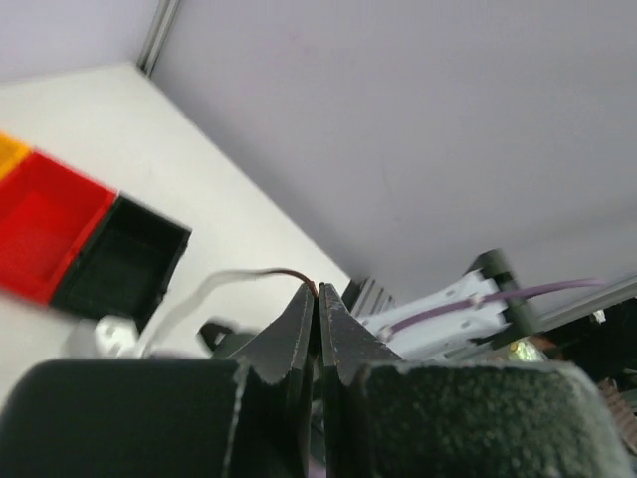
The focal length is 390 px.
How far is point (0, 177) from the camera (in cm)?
49.2
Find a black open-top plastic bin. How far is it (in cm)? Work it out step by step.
Position in the image: (120, 274)
Endpoints: (97, 318), (151, 211)
Apparent size = √((151 - 97)² + (318 - 211)²) = 120 px
Real size ≈ 17.3 cm
Depth = focal length × real size / apparent size = 390 × 17.3 / 120 = 56.2 cm
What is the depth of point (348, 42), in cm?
70.7
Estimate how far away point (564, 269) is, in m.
0.77
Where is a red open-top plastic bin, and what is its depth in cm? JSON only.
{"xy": [52, 206], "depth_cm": 58.3}
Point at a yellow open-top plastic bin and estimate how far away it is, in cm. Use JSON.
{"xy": [14, 151], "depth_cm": 52.8}
